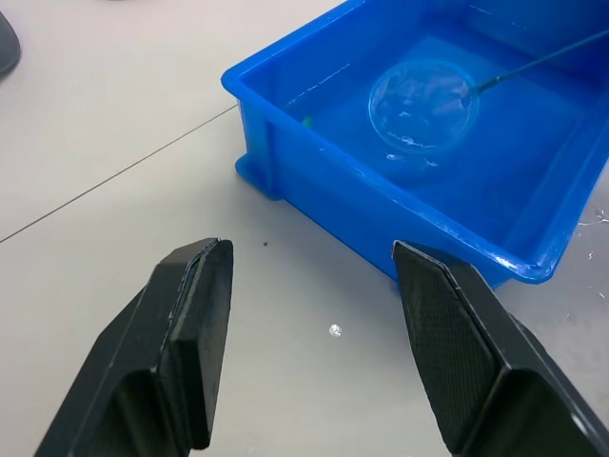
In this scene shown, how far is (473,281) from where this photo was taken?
6.8 centimetres

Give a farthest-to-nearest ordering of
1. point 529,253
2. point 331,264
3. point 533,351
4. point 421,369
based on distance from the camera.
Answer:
point 331,264 → point 529,253 → point 421,369 → point 533,351

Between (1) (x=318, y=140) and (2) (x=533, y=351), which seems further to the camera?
(1) (x=318, y=140)

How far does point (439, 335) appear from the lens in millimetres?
71

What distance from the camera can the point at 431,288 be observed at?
7.4 centimetres

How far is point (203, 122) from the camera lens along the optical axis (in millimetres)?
286

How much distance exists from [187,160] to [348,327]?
162mm

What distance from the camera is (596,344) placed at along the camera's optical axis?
21.3 centimetres

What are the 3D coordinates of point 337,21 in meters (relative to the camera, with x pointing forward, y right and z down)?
(0.241, 0.022, -0.136)

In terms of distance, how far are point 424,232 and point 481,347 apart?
11.5 centimetres

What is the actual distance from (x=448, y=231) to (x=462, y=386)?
106 millimetres

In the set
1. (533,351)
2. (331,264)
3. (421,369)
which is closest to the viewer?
(533,351)

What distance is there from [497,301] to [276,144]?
0.536 ft

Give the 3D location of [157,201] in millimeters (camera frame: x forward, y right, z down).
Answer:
(250, -98, -20)

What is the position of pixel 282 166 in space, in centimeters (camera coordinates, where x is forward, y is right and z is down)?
(22.2, -1.2, -3.8)

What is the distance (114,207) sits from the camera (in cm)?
24.6

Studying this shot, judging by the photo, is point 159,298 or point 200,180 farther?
point 200,180

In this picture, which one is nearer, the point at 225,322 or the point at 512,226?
the point at 225,322

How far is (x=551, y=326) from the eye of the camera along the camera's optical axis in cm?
21.7

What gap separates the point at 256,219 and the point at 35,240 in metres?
0.14

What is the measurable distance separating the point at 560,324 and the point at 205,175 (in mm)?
244

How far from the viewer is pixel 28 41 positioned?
1.079 feet

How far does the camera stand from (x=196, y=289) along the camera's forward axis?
66mm
